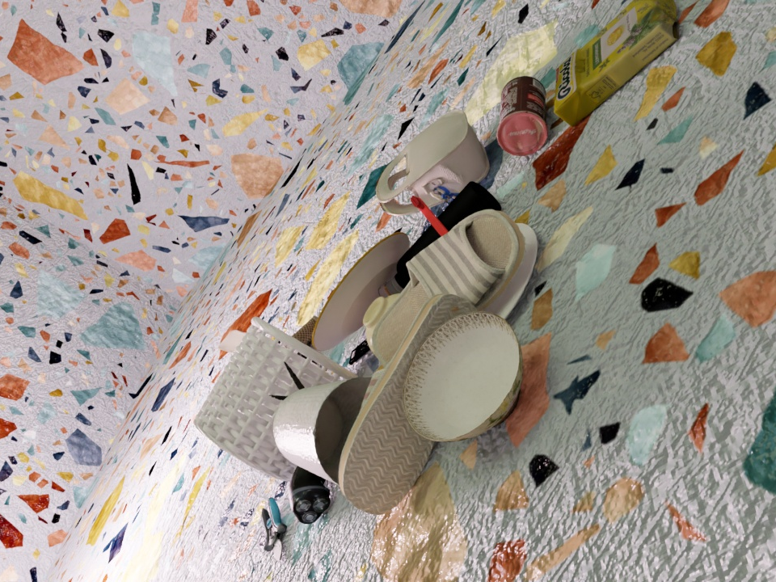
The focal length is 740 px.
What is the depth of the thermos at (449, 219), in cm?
111.0
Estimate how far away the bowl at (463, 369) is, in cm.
77.0
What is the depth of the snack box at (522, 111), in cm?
110.3
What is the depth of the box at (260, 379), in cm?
133.3
